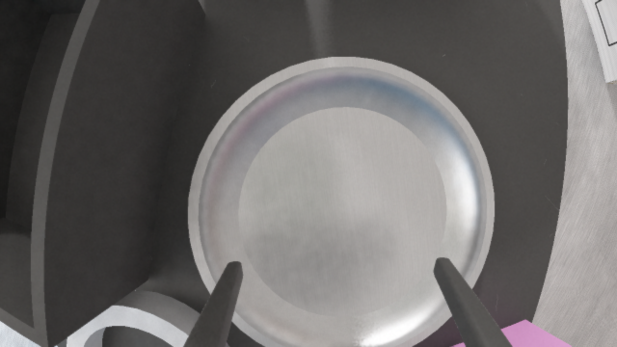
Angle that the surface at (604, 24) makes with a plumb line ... 0 degrees
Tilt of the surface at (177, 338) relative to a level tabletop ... 0 degrees
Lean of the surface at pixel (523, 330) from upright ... 0 degrees
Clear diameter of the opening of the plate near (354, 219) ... 0.133m
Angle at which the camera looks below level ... 87 degrees
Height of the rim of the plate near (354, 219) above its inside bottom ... 0.015m
